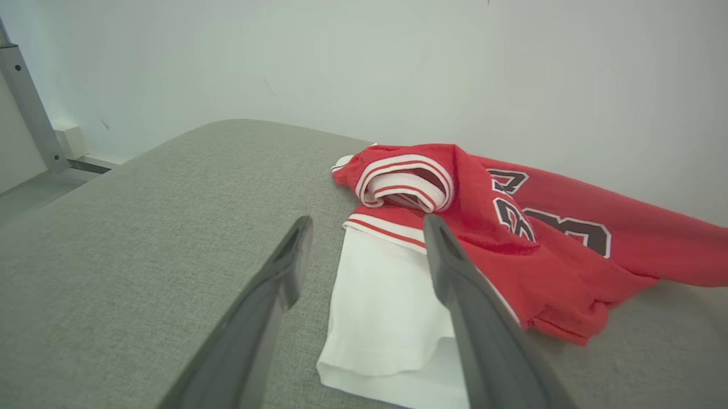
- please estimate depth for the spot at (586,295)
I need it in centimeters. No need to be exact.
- 19 cm
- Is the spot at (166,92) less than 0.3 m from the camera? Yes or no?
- no
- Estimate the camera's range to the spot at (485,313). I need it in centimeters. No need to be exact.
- 7 cm
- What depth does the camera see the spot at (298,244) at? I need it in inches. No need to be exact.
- 4 in
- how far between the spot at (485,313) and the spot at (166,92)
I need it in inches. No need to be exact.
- 32 in
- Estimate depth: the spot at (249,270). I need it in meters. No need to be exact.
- 0.21 m
